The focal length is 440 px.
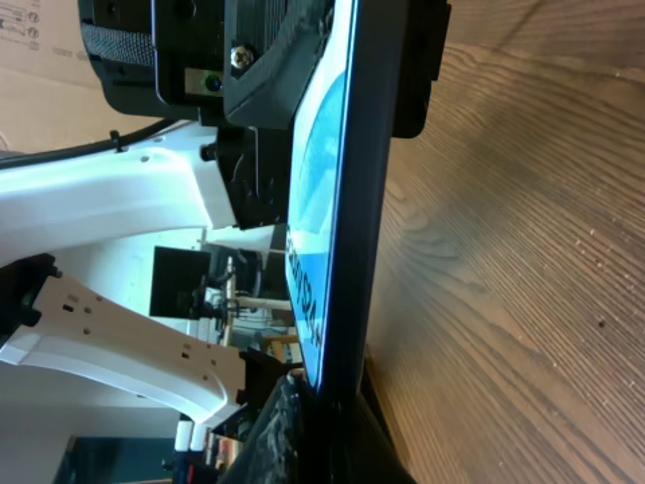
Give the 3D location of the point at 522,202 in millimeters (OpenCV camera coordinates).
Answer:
(137, -27, 295)

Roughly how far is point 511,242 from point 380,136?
0.27 meters

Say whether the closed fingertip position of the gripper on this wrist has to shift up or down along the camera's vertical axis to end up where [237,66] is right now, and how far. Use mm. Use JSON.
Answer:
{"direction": "up", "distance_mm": 86}

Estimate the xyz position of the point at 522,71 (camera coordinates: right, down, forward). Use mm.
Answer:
(146, -125, 314)

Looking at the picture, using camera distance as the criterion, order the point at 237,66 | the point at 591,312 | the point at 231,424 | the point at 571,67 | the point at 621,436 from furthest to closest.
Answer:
1. the point at 231,424
2. the point at 571,67
3. the point at 591,312
4. the point at 621,436
5. the point at 237,66

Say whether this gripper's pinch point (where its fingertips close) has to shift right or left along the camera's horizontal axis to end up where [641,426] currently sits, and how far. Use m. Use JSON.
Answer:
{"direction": "right", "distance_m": 0.147}

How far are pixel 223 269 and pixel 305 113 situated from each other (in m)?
3.13

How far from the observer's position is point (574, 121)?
0.26 metres

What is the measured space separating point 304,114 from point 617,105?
8.38 inches

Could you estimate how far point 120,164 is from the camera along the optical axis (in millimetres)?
253

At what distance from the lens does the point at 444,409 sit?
352mm

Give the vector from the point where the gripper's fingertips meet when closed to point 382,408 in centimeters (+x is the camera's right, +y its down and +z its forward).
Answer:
(6.2, 14.1, 36.5)

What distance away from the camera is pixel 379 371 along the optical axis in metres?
0.48

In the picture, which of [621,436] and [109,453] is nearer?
[621,436]

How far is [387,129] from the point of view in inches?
2.48

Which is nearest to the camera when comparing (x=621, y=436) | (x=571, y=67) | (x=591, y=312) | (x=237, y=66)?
(x=237, y=66)

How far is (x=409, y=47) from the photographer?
0.16 m

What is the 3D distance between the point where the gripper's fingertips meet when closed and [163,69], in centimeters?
12.4

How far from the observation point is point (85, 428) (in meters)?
4.64

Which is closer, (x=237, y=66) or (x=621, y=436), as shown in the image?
(x=237, y=66)

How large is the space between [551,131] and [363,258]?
264 millimetres

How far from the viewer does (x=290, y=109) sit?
0.12m

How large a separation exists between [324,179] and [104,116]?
925mm

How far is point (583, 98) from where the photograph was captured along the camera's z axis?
256 millimetres

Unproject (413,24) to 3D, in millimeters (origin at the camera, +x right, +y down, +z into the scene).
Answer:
(34, -81, 160)

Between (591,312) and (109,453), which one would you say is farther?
(109,453)

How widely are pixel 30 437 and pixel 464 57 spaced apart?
5.66 metres
